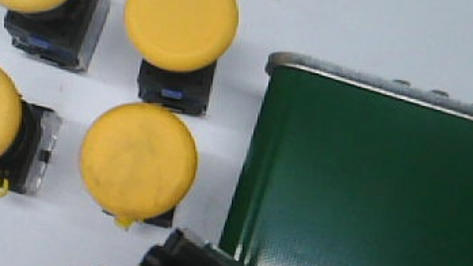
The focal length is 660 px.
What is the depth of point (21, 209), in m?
0.284
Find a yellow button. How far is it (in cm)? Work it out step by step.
Location: (180, 6)
Edges: (125, 16), (237, 16)
Apparent size = 237 - 125 = 112 px
Actual size ~ 3.7 cm
Distance = focal length * actual size / apparent size = 660 * 3.7 / 112 = 21.8 cm
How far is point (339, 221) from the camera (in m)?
0.220
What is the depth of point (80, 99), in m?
0.292
